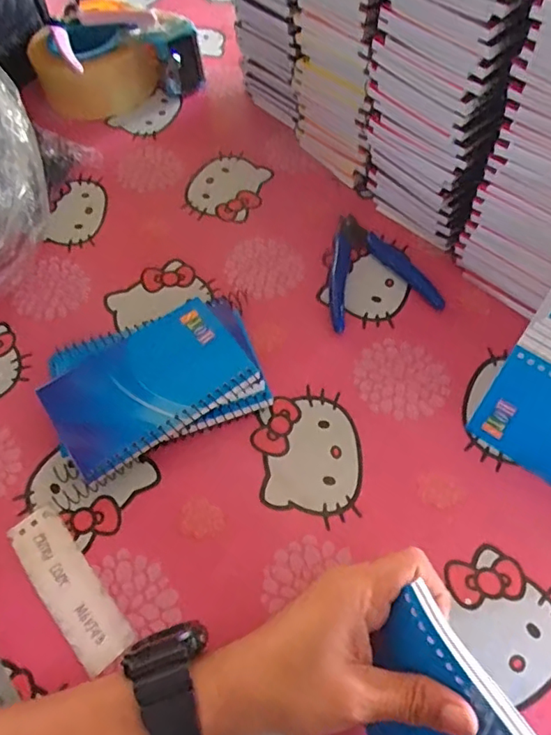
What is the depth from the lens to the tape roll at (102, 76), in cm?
58.6
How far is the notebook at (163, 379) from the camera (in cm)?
38.1
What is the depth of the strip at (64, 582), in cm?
33.4
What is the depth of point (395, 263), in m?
0.448
